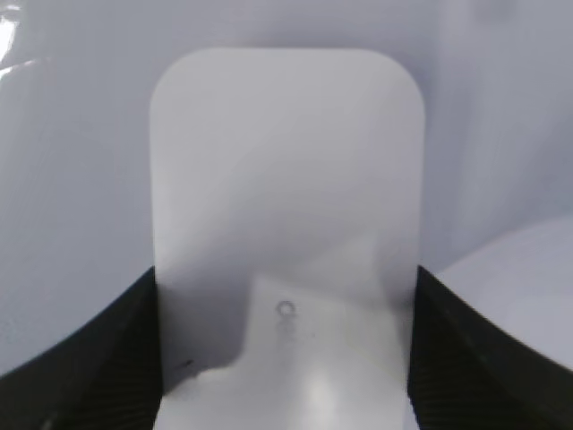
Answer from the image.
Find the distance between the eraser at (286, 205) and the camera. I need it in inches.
around 3.8 in
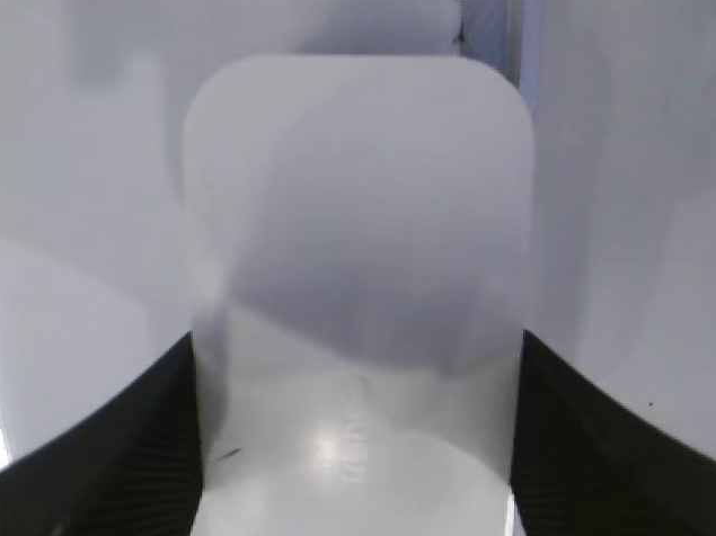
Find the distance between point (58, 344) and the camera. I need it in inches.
around 5.9 in
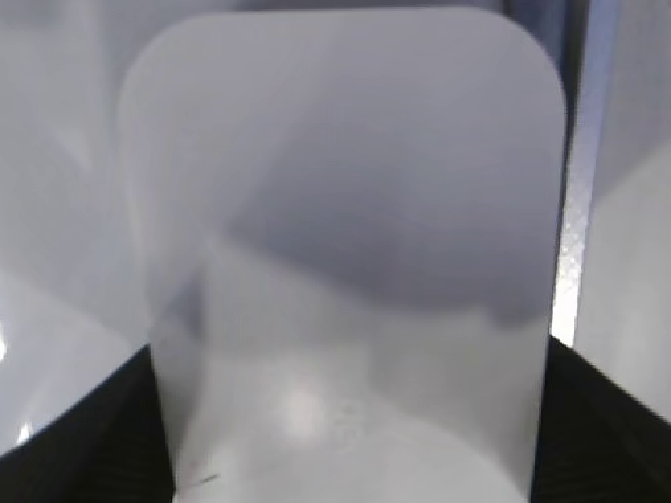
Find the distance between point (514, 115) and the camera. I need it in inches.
around 3.5 in
